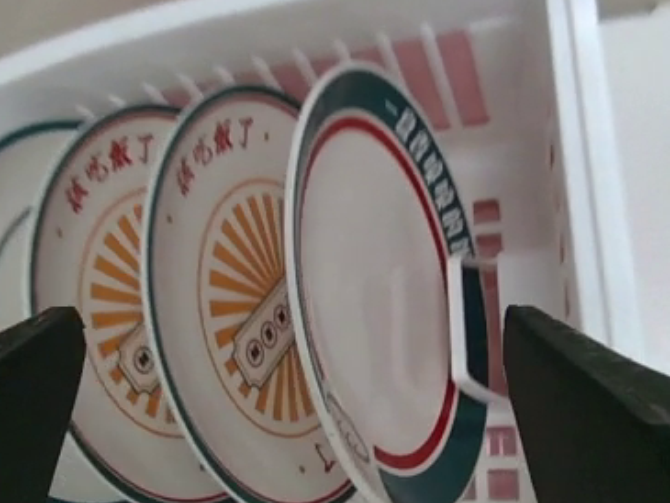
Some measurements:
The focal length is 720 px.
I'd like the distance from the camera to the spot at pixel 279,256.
31.0 centimetres
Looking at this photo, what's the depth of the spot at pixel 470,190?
39.0 centimetres
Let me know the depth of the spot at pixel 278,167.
31.9 centimetres
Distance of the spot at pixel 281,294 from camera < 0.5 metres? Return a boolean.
true
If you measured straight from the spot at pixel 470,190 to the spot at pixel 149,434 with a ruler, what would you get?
20.9 centimetres
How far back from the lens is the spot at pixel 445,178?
34.7 centimetres
